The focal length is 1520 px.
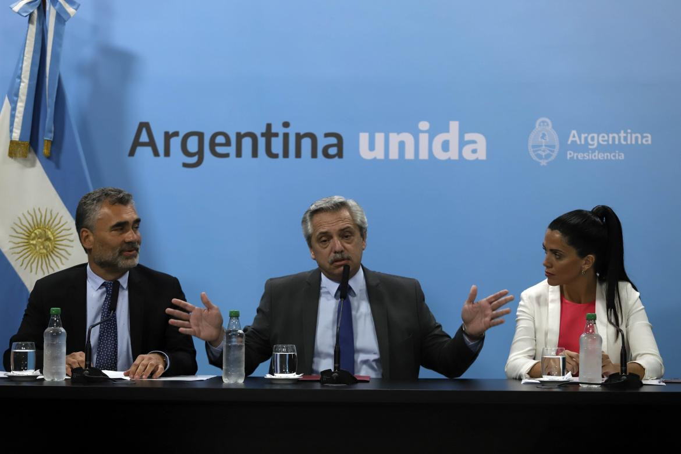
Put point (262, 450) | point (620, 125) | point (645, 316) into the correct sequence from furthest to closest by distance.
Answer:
point (620, 125), point (645, 316), point (262, 450)

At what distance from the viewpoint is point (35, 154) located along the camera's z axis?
7.95 metres

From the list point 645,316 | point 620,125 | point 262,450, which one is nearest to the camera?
point 262,450

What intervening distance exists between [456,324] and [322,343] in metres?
1.69

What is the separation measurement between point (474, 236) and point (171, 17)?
2.00m

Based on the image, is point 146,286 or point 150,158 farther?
point 150,158

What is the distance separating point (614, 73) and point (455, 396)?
12.1 ft

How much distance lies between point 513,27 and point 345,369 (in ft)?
8.36

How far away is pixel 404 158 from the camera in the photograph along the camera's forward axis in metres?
8.03

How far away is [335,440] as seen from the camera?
16.1 feet

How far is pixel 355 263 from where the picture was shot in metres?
6.59

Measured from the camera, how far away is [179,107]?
26.7ft

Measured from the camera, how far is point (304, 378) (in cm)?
535

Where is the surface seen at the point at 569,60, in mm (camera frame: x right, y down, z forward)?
(1202, -875, 7996)

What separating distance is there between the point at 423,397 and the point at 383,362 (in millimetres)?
1686

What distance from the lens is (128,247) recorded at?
659cm

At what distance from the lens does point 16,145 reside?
785 centimetres

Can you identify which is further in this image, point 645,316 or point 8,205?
point 8,205

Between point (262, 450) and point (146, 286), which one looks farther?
point (146, 286)

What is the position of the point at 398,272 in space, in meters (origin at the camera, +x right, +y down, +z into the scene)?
(0.30, 0.24, 8.01)

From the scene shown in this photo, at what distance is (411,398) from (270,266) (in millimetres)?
3479

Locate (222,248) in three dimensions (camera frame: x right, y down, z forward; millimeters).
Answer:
(-632, 113, 8133)

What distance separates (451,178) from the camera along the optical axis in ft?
26.3
